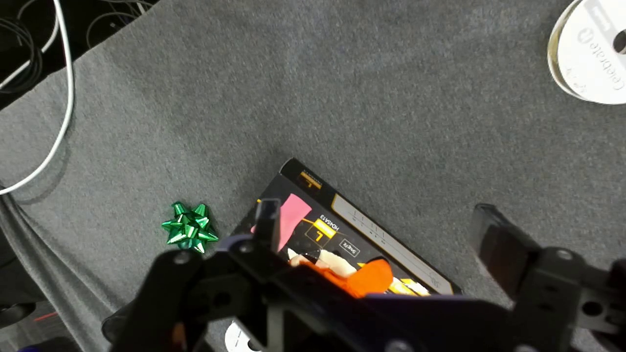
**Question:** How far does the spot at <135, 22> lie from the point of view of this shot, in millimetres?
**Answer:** Approx. 387 millimetres

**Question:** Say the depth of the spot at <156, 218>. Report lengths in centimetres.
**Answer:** Approx. 45.7 centimetres

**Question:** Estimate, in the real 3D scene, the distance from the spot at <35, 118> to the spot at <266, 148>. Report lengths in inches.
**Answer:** Approx. 11.9 inches

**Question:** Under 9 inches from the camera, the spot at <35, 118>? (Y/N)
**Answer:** N

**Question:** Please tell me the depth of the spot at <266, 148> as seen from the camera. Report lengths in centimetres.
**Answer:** Approx. 39.9 centimetres

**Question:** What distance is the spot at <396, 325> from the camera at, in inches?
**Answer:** Approx. 3.0 inches

